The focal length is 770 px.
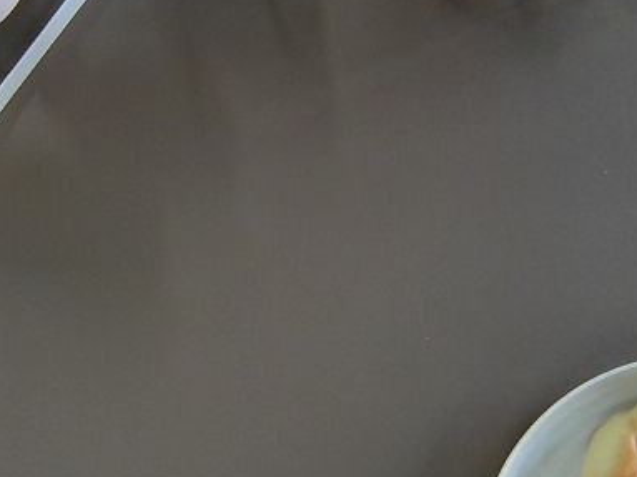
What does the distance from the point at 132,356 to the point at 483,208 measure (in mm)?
190

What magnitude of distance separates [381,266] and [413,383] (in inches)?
2.33

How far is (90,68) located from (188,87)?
5.3 cm

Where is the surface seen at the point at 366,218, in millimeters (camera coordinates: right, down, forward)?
(24, -10, 393)

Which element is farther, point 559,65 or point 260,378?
point 559,65

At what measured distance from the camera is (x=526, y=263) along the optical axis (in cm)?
39.1

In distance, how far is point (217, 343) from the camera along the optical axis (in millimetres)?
381

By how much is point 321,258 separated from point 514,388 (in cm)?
11.3

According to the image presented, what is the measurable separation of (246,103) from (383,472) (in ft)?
0.649

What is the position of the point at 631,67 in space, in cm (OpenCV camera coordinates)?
(15.8, -8.7, 41.0)

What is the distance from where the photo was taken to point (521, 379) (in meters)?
0.382

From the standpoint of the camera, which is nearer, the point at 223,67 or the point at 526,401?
the point at 526,401

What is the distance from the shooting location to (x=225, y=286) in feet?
1.266

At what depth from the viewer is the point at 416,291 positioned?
387 mm

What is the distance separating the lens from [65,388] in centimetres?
37.5

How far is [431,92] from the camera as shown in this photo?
1.332ft

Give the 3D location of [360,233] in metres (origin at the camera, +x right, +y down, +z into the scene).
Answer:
(0.021, -0.002, 0.392)

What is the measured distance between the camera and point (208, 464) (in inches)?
14.57

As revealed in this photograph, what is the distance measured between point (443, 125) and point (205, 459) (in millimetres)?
206

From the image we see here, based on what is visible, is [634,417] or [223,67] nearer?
[634,417]

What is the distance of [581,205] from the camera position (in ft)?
1.302
